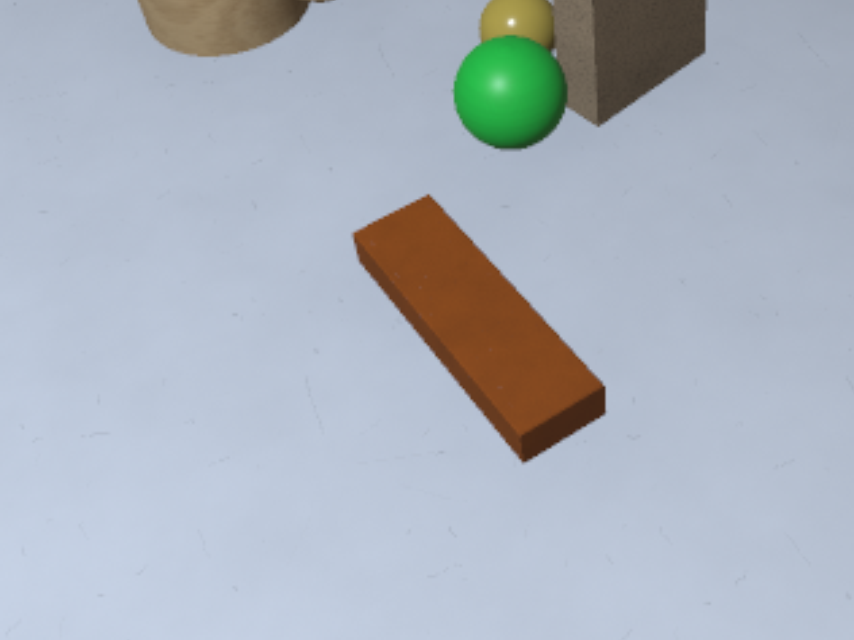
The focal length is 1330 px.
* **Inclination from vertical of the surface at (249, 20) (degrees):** 2
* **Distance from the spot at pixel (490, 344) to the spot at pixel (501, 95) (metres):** 0.133
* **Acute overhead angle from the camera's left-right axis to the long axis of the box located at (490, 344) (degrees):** 59
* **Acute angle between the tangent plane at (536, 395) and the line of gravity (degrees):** 90
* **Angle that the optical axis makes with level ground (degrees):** 49
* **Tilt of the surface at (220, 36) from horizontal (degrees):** 88
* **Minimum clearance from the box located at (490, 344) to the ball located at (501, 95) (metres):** 0.043
